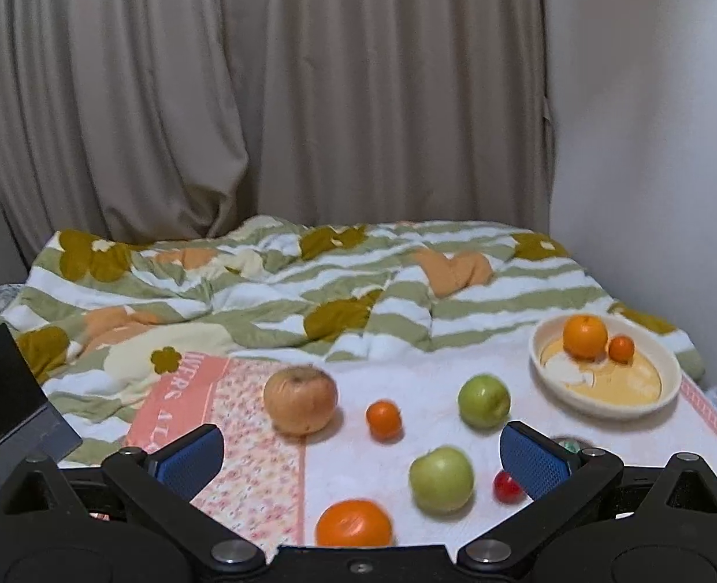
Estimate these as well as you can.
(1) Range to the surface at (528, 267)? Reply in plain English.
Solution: Maybe 1126 millimeters.
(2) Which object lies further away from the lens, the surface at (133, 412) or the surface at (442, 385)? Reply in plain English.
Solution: It would be the surface at (133, 412).
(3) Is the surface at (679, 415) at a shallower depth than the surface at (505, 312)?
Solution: Yep
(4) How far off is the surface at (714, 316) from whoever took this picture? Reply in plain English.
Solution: The surface at (714, 316) sits about 756 millimeters away.
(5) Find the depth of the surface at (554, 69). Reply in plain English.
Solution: It's roughly 1282 millimeters from the lens.
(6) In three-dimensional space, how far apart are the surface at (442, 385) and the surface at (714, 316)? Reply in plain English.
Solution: About 795 millimeters.
